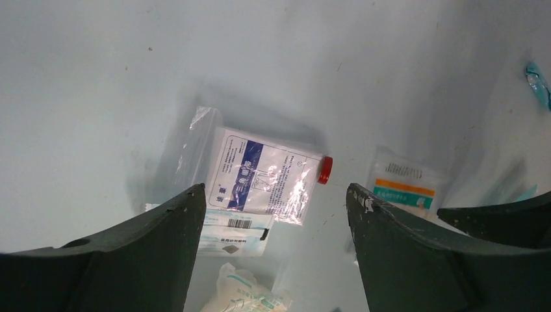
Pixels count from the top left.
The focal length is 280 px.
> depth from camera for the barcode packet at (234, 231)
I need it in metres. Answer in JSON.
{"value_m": 0.240}
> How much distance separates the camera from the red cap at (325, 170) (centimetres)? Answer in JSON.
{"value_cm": 24.9}
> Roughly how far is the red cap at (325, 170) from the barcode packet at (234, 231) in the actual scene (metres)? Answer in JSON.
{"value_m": 0.096}
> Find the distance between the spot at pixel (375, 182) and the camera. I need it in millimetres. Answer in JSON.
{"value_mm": 291}
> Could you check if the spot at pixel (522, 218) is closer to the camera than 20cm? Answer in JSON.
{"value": false}
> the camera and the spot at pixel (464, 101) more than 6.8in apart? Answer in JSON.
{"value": true}
